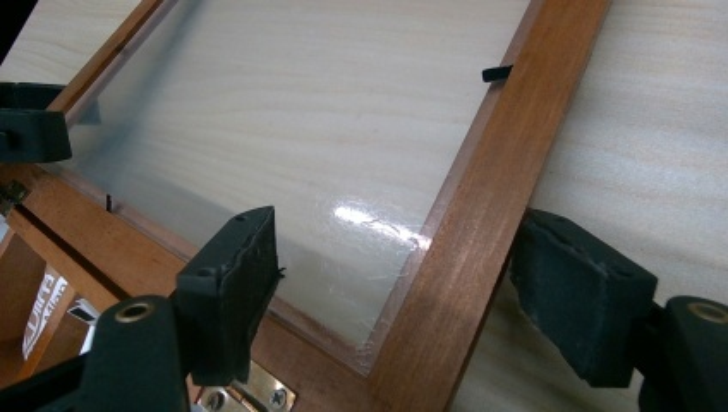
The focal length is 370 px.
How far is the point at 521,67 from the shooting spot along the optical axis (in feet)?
0.347

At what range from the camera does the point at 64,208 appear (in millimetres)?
156

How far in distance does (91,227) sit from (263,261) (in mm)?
101

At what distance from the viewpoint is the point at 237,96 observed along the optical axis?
204 millimetres

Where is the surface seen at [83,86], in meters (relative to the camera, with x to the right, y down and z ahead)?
(-0.159, -0.067, 0.210)

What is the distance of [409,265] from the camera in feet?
0.439

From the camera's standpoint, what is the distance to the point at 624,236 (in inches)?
4.30

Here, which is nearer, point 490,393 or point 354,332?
point 490,393

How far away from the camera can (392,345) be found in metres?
0.084

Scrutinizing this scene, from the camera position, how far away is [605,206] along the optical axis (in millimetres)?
113

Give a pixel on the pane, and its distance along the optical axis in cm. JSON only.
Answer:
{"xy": [284, 112], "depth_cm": 18.5}

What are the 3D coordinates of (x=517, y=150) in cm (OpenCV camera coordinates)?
(3.9, -1.4, 9.5)

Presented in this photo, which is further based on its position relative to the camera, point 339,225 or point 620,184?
point 339,225

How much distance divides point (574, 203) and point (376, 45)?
4.31 inches

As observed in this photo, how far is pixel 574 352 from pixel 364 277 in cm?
8.0

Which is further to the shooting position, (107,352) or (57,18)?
(57,18)

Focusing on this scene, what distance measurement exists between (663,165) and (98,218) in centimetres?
19.6

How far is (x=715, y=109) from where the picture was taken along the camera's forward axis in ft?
0.357
